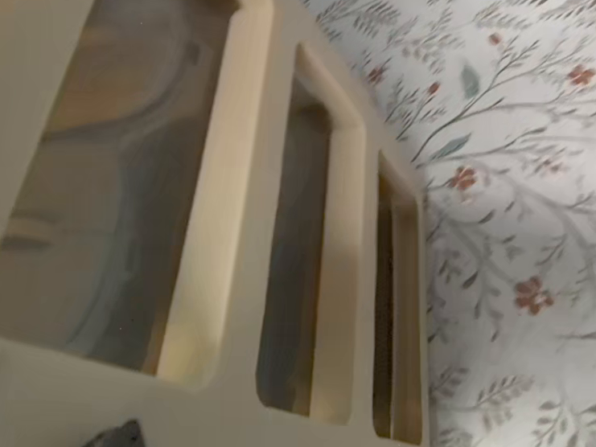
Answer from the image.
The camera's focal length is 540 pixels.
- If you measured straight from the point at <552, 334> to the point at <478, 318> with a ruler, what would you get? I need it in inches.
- 1.4 in
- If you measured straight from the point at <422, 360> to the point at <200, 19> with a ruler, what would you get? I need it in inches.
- 6.8 in
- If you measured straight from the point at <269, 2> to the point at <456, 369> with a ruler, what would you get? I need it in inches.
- 7.2 in
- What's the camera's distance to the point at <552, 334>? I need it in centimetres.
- 24.8 cm
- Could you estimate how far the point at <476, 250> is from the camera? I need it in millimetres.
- 283 mm
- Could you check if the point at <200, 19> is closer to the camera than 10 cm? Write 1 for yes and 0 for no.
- 0
